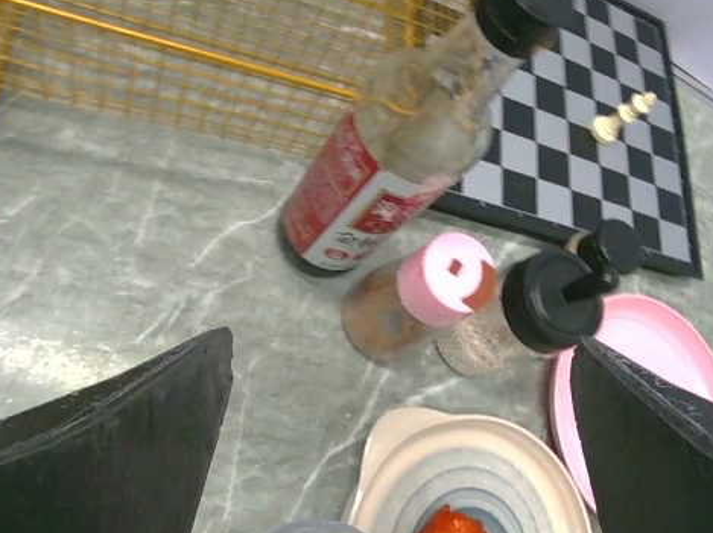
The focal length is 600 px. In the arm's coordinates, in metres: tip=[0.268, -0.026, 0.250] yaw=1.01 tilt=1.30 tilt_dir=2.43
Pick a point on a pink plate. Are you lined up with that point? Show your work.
Pink plate: pixel (643, 330)
Going straight down, the gripper lands at: (221, 437)
Gap right in the image ~ 0.342 m
Gap up in the image ~ 0.111 m
Image right, in the arm's axes = (cos(yaw), sin(yaw)) = (cos(1.01), sin(1.01)) = (0.532, 0.847)
Image up, in the arm's axes = (-sin(yaw), cos(yaw)) = (-0.847, 0.532)
Move = gap right * image right + gap up * image up = 0.342 * (0.532, 0.847) + 0.111 * (-0.847, 0.532) = (0.088, 0.349) m
New position = tip + move = (0.268, -0.026) + (0.088, 0.349) = (0.356, 0.323) m
Distance to move = sqrt(0.088**2 + 0.349**2) = 0.360 m
Lined up (within 0.02 m)? 0.360 >= 0.02, so no
